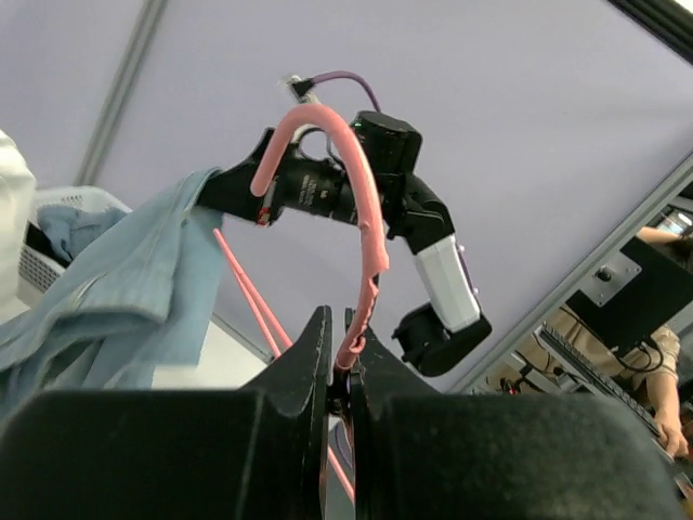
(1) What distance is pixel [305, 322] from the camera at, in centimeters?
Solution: 12.5 centimeters
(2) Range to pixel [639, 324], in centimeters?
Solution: 84.6 centimeters
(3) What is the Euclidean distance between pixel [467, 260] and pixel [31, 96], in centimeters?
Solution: 91.5 centimeters
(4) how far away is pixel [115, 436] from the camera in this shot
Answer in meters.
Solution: 0.032 meters
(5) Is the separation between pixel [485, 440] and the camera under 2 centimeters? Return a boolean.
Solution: false
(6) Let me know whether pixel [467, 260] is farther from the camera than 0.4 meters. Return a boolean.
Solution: true
